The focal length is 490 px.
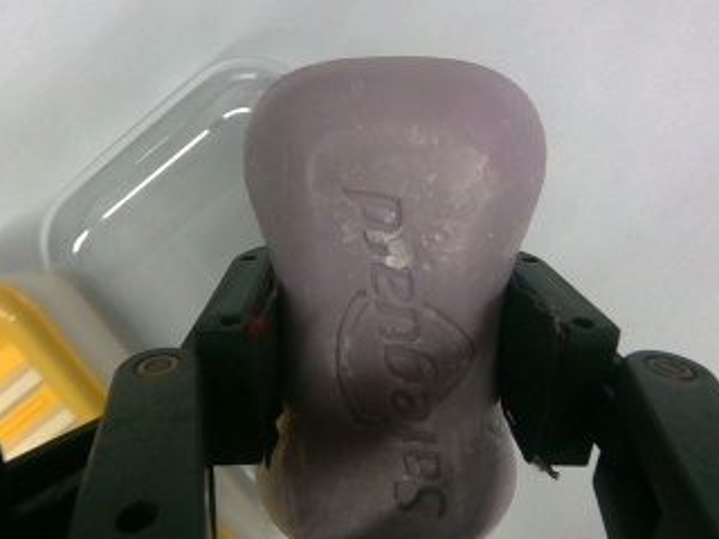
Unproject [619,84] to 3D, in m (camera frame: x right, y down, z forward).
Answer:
(0.079, -0.057, 0.151)

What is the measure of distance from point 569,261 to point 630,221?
0.074 ft

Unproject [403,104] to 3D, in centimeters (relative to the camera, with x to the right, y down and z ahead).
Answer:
(0.6, -2.3, 6.8)

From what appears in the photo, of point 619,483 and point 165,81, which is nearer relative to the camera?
point 619,483

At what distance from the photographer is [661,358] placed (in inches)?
2.79

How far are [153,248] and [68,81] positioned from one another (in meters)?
0.058

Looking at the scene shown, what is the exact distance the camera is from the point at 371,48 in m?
0.149

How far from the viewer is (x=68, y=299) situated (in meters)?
0.150

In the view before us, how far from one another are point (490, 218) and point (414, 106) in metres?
0.019

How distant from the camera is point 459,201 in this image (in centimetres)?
6.7

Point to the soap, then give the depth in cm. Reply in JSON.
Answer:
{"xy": [392, 304], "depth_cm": 7.0}

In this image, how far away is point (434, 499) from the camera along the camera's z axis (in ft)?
0.243

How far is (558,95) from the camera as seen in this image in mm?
151

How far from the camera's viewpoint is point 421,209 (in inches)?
2.66

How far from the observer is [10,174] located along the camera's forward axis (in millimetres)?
154

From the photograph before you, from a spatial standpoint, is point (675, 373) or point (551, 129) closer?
point (675, 373)

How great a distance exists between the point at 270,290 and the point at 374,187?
0.090ft

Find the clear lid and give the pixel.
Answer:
(142, 225)
